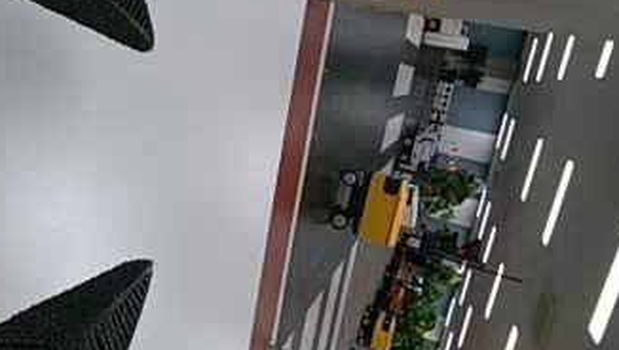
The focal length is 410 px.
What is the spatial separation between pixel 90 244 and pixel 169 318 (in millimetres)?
163

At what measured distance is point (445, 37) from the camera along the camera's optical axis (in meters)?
8.303

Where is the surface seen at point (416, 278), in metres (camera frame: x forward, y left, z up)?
(13.083, -3.391, -3.257)

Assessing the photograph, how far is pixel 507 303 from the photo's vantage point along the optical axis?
7375 millimetres

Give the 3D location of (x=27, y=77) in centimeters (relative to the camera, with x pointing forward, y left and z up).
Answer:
(22.3, 15.4, 5.3)

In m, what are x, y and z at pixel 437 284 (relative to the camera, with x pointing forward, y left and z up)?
(12.814, -3.972, -3.371)

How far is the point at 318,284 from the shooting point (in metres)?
4.917

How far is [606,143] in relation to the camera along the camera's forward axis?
4.619 metres

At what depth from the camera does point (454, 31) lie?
8.401 metres

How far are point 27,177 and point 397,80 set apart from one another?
22.428 ft

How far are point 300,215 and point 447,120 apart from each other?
11.214m

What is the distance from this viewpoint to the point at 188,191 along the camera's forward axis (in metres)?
0.402

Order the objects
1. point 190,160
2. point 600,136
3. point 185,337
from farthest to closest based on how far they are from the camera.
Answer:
point 600,136
point 185,337
point 190,160

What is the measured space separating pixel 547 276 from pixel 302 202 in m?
3.979

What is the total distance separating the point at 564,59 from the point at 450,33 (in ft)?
7.255

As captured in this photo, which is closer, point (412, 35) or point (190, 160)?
point (190, 160)

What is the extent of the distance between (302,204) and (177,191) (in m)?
3.361

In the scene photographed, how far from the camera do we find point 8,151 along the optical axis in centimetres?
22.5

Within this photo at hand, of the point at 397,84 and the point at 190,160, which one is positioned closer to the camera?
the point at 190,160

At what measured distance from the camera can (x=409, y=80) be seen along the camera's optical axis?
310.55 inches

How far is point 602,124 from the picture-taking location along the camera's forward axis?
484.4cm

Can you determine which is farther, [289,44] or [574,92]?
[574,92]

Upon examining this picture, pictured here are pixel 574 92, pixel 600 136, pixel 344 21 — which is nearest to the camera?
pixel 344 21
